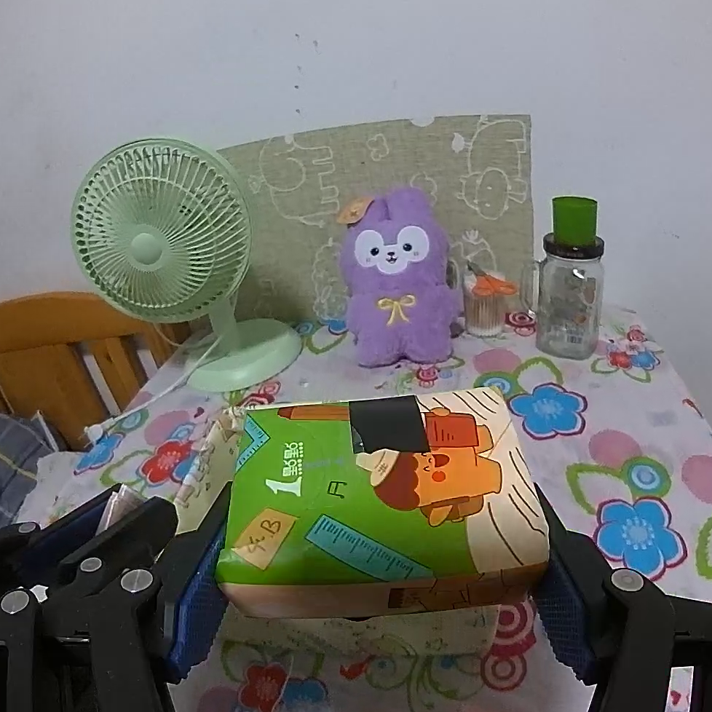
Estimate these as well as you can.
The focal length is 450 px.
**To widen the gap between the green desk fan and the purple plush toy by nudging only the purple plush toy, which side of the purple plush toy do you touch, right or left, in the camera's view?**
left

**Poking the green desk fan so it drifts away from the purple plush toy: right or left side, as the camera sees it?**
right

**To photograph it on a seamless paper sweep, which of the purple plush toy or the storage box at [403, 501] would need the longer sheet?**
the purple plush toy

